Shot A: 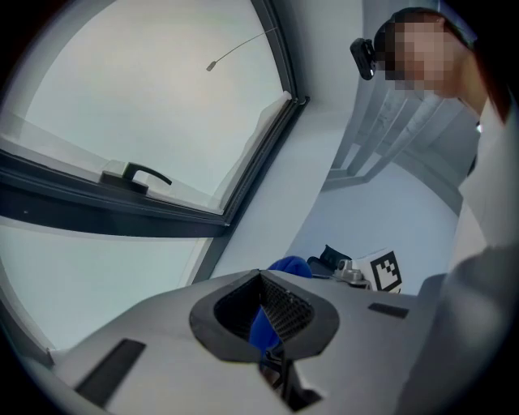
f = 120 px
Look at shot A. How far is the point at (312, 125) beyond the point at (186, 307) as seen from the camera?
49.3 cm

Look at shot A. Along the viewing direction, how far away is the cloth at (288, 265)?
17.3 cm

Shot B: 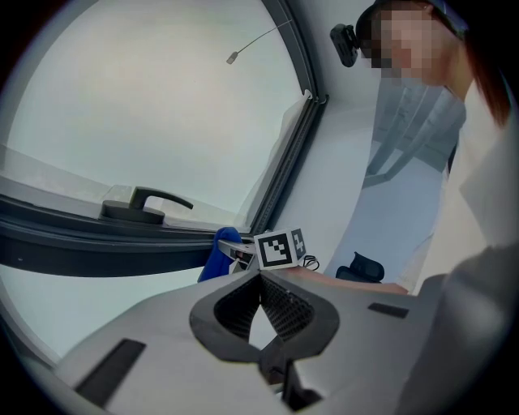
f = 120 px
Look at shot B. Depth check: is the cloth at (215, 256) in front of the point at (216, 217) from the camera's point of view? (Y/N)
Y

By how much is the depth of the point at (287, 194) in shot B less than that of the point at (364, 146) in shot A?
34.9 cm

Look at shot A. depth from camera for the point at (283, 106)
54.0 cm

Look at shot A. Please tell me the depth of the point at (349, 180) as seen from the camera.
135.9 cm

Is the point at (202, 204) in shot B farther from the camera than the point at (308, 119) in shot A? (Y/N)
N

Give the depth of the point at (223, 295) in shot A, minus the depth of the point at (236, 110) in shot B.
-20.8 cm

